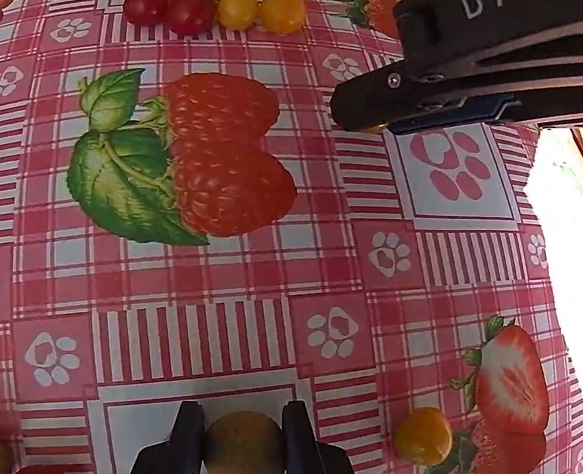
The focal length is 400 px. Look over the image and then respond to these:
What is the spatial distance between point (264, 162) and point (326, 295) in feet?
0.185

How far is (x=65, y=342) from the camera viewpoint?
11.5 cm

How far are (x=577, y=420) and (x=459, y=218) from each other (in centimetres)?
13.5

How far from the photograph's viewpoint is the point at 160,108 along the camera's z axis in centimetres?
15.2

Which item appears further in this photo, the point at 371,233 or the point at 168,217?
the point at 371,233

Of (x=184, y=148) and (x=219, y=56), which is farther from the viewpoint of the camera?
(x=219, y=56)

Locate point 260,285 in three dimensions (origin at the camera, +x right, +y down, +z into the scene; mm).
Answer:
(-11, 17, 140)

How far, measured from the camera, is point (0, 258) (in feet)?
0.383

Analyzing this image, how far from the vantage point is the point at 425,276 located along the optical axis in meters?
0.162

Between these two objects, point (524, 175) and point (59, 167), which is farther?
point (524, 175)

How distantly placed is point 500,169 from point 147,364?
196 millimetres

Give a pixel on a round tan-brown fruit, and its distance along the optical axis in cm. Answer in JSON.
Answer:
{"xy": [243, 454], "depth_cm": 9.6}

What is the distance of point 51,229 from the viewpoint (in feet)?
0.411

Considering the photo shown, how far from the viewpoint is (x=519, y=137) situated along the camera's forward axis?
0.215 m

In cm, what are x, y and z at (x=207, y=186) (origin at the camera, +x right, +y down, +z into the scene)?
(-3.0, -1.9, 14.7)

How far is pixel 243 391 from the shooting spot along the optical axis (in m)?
0.127

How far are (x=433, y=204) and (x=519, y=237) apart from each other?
5.7cm

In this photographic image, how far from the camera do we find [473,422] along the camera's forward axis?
0.148 metres
